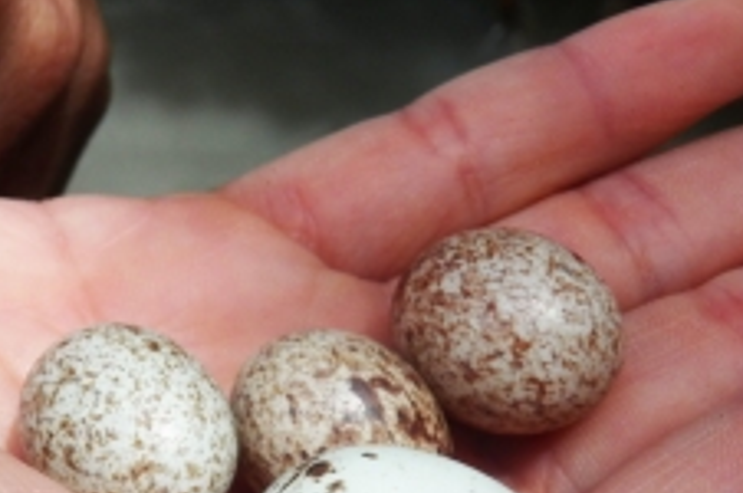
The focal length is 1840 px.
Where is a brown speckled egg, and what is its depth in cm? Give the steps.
Pixel: (511, 330)
Edge pixels: (406, 277), (609, 382)
Size in the image = √((609 - 406)² + (382 - 277)²) = 229 px
True size ≈ 1.7 cm
Distance from the camera = focal length · true size / size in the image = 1840 · 1.7 / 229 = 13.7 cm
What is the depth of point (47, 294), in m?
0.14
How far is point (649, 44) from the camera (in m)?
0.16
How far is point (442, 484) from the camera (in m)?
0.12
